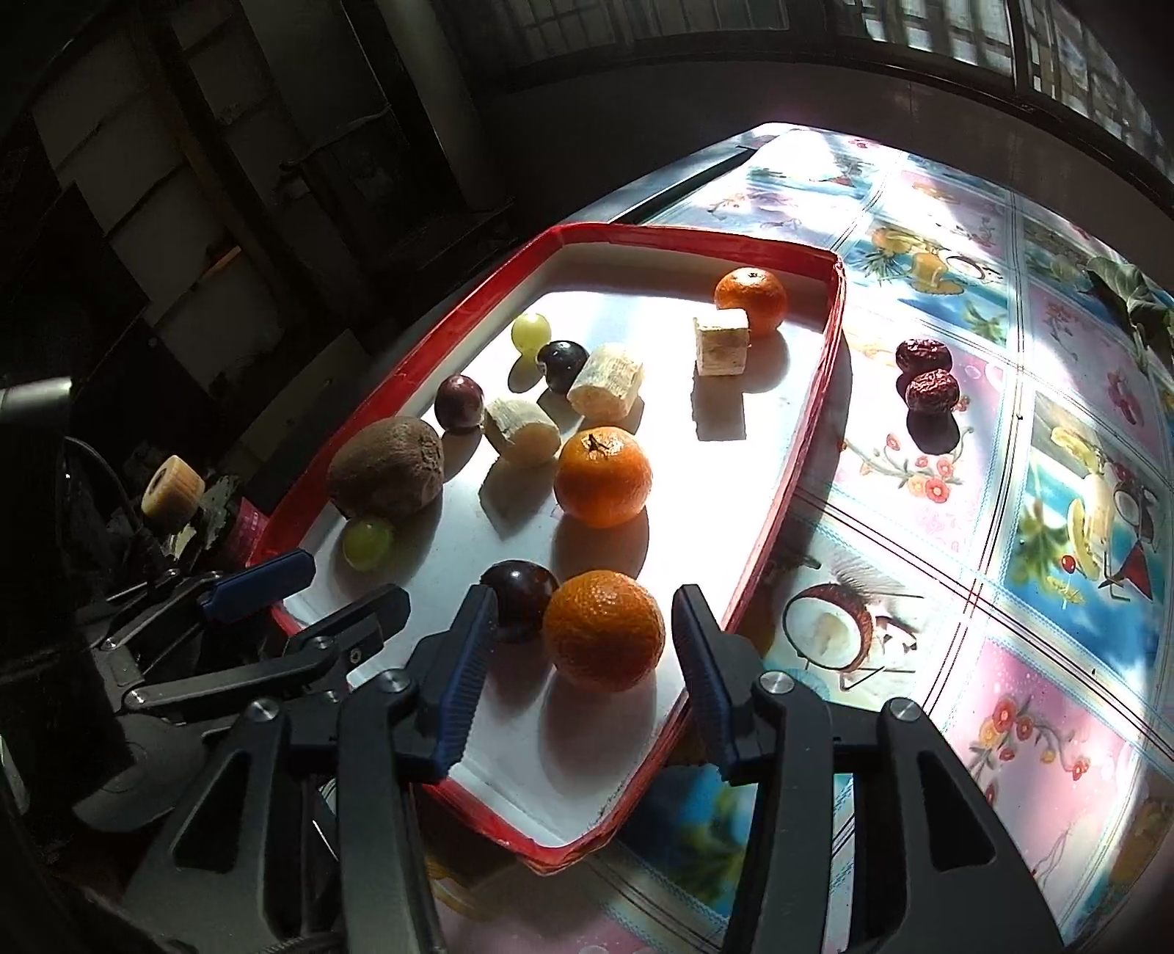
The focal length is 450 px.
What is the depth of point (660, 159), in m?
1.221
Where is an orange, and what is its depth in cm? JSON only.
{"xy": [601, 624], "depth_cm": 11.7}
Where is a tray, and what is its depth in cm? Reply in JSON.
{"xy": [556, 766], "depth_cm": 12.6}
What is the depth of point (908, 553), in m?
0.135
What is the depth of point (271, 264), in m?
1.303
